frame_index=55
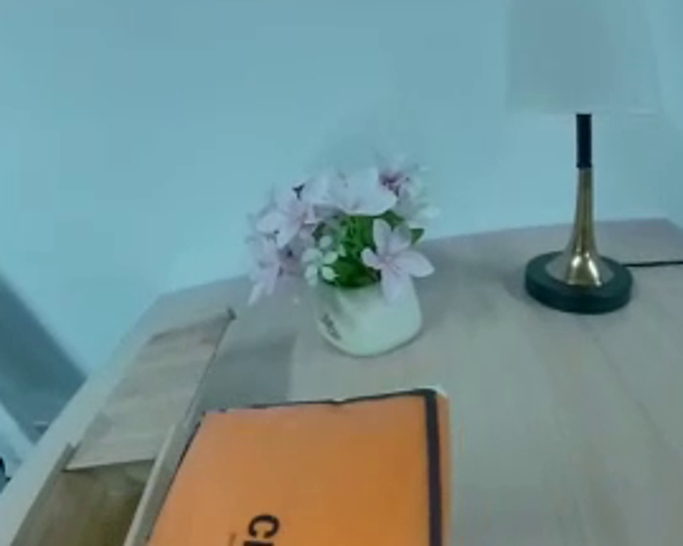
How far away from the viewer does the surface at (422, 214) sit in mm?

363mm.

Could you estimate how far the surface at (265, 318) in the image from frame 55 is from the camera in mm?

533mm.

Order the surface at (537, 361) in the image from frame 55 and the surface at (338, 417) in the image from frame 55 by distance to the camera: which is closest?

The surface at (338, 417) in the image from frame 55.

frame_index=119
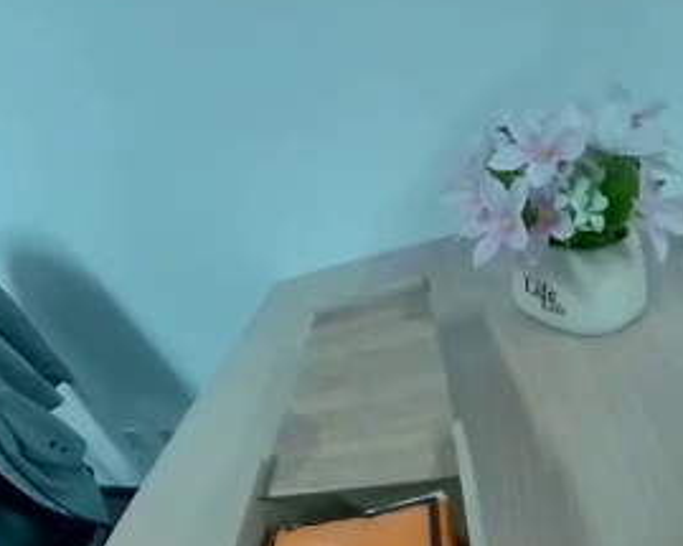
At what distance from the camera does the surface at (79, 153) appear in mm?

668mm.

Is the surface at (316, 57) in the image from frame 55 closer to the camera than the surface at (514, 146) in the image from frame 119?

No.

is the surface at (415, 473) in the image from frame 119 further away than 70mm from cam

Yes.

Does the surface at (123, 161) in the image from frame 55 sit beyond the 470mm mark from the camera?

Yes.

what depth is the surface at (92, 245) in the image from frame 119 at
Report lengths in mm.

739mm.

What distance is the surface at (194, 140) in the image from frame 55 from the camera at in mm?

638mm.

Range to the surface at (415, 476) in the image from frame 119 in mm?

159mm.

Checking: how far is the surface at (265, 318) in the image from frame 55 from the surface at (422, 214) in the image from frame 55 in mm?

273mm.

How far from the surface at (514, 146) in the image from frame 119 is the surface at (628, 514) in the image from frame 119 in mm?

248mm.

